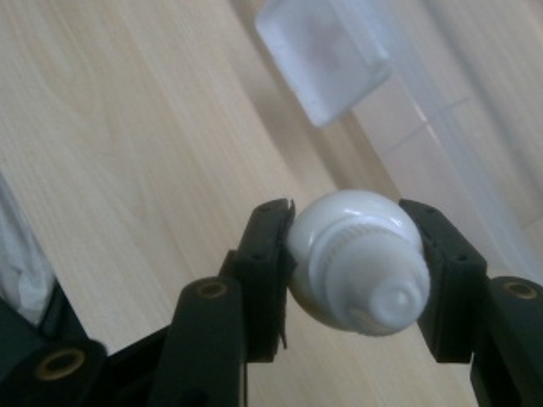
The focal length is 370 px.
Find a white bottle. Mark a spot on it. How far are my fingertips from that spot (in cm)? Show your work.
Where the fingertips would meet: pixel (337, 224), depth ≈ 11.2 cm
White bottle: pixel (353, 255), depth ≈ 7.3 cm
Ahead = object depth - fingertip depth = 7.3 - 11.2 = -3.9 cm
Right of the fingertips ≈ 0.0 cm
Down from the fingertips ≈ 0.4 cm
Distance = sqrt(ahead^2 + right^2 + down^2) = sqrt((-3.9)^2 + 0.0^2 + 0.4^2) = 3.9 cm
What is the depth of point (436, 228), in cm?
8.8
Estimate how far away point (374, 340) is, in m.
0.24
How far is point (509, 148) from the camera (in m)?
0.26
